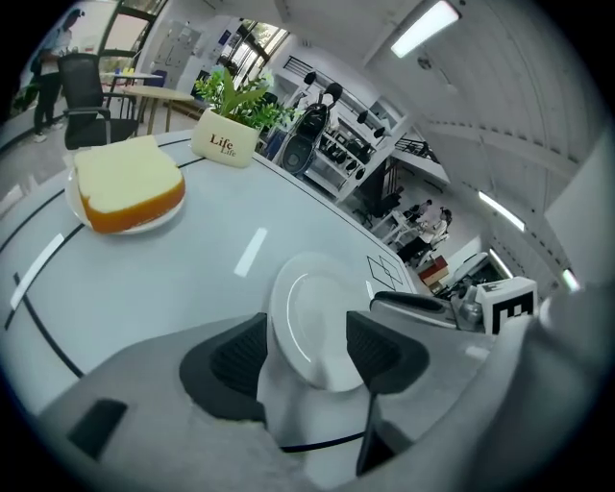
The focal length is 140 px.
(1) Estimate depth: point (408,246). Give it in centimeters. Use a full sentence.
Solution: Measured from the camera, point (408,246) is 272.9 centimeters away.
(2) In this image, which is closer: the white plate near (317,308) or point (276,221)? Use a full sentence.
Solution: Out of the white plate near (317,308) and point (276,221), closest to the camera is the white plate near (317,308).
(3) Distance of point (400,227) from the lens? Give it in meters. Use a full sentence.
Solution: From where the picture was taken, point (400,227) is about 2.706 meters away.
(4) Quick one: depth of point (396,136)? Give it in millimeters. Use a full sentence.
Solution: The range from the camera to point (396,136) is 2487 millimeters.
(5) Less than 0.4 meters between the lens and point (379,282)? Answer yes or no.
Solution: yes
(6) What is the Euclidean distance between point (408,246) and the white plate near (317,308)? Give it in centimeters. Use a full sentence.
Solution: In the real scene, point (408,246) and the white plate near (317,308) are separated by 337.0 centimeters, point to point.
